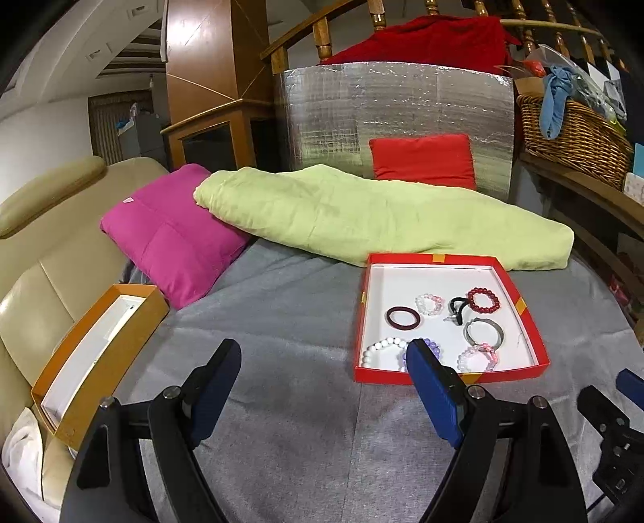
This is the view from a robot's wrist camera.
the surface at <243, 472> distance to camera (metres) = 0.188
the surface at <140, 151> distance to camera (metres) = 2.808
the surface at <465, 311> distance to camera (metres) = 0.338
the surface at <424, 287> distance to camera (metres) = 0.401
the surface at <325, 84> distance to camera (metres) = 0.778
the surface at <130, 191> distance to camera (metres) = 0.664
